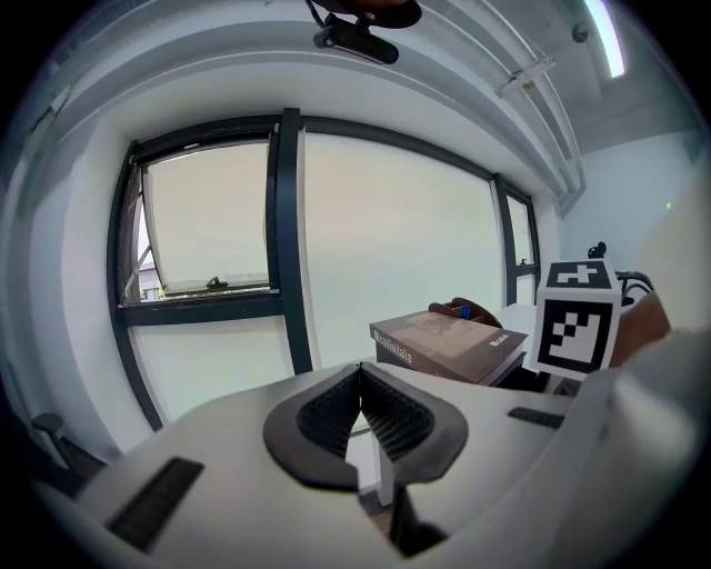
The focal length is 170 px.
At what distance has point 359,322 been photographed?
31.15 inches

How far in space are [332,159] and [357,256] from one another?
0.512 m

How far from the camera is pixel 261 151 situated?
2.079 feet

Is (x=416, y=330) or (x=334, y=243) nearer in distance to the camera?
(x=416, y=330)

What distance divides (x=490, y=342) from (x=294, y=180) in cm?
76.6

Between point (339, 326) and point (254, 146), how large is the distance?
0.983m

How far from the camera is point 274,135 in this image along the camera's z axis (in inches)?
22.18

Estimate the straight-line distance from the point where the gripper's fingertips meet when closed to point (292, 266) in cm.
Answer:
55.9

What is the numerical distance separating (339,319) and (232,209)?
0.739m

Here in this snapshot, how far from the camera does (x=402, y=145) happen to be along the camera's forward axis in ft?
2.710

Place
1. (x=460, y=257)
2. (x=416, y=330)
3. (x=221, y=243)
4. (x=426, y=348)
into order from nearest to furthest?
(x=426, y=348) < (x=416, y=330) < (x=221, y=243) < (x=460, y=257)

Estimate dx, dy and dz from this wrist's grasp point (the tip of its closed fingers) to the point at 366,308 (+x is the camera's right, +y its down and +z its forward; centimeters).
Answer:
(3.8, 6.8, 69.0)

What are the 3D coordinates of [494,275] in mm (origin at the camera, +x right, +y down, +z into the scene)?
(1140, -67, 1154)

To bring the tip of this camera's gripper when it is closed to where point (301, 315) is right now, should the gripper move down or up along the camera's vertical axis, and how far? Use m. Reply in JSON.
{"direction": "down", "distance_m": 0.068}

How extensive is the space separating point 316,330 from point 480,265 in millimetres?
1210

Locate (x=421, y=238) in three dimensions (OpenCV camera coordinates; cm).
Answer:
(36.7, -25.4, 89.5)

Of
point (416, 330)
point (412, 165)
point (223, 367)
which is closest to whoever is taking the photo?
point (416, 330)

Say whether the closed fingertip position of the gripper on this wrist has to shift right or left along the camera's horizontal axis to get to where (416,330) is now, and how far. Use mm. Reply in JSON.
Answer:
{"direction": "right", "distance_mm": 98}

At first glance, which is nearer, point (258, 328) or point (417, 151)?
point (258, 328)

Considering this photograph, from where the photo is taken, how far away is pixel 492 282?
3.750 ft

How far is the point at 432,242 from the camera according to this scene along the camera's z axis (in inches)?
36.25

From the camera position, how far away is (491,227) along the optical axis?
1135mm

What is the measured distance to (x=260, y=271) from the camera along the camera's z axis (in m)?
0.754

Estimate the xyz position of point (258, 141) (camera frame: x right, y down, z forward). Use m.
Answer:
(-0.455, -0.657, 0.572)

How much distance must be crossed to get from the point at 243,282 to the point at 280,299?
0.333 meters

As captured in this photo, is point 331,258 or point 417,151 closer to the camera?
point 331,258

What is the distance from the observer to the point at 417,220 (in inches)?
34.78
